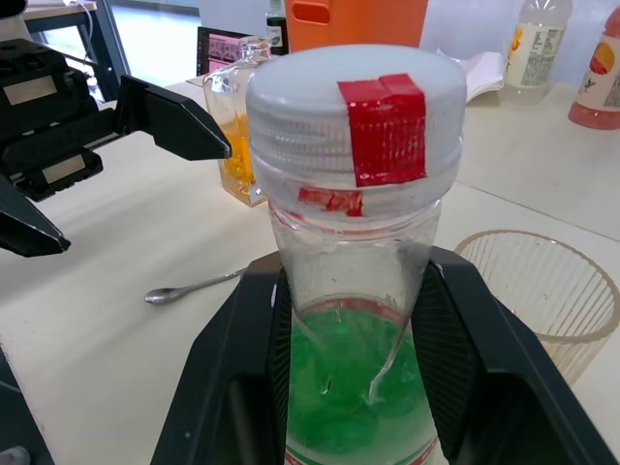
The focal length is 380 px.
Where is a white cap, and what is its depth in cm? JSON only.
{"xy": [349, 108], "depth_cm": 5.3}
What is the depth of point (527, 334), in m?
0.062
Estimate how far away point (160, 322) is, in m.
0.258
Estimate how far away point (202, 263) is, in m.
0.302
